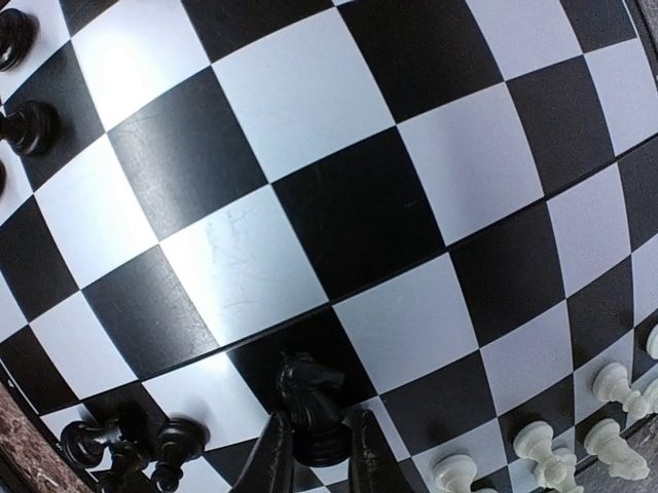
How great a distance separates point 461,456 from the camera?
3.93 inches

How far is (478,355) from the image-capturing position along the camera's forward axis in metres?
0.091

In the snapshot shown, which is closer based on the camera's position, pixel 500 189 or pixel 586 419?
pixel 500 189

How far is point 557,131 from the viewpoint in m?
0.075

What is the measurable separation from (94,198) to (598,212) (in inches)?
5.53

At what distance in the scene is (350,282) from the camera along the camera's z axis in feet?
0.276

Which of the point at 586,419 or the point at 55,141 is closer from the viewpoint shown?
the point at 55,141

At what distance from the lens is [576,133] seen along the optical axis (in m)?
0.075

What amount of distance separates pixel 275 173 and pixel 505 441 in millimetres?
117

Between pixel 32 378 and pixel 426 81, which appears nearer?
pixel 426 81

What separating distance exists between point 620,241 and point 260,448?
4.69 inches

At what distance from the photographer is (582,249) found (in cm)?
8.4

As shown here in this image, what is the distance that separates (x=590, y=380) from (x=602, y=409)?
0.024 metres

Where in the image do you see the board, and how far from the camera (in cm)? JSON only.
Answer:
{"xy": [339, 205], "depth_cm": 8.0}

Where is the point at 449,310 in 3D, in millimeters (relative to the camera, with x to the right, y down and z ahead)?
(34, 17, 87)

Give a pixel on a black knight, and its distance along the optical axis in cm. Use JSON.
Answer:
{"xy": [306, 395], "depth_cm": 8.4}

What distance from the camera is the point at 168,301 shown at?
3.34 inches

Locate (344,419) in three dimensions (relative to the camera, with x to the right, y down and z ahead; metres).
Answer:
(0.007, 0.051, 0.095)

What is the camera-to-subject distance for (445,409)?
0.313ft
